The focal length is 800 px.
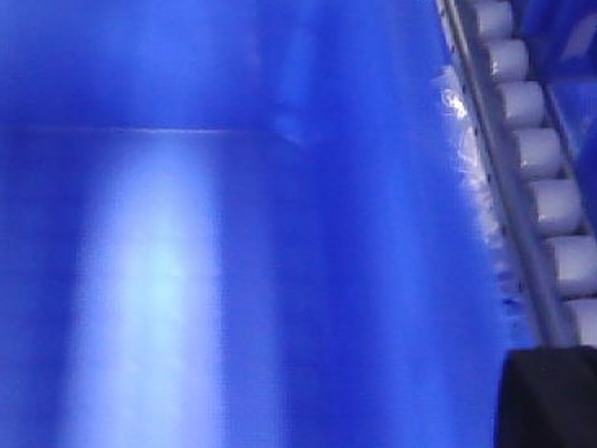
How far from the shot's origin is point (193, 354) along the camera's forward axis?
14.35 inches

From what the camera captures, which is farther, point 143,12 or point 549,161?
point 549,161

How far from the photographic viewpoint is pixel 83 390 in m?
0.350

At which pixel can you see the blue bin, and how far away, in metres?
[106, 65], 0.380 metres

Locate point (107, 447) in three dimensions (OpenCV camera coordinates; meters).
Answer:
(-0.081, 0.094, 0.340)

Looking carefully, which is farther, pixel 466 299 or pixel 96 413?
pixel 96 413

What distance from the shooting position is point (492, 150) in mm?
482

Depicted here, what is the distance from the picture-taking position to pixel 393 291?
0.838 ft

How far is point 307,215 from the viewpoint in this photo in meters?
0.403

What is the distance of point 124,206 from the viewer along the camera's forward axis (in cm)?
40.1

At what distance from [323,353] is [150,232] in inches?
4.05

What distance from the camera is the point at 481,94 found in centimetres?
50.4

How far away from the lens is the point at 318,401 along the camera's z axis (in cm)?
36.2

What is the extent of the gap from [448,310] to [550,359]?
105 millimetres

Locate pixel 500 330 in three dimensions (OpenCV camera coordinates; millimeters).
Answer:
(51, 27, 215)

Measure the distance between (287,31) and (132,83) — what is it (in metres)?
0.083

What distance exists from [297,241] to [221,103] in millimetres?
82

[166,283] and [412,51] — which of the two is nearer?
[412,51]
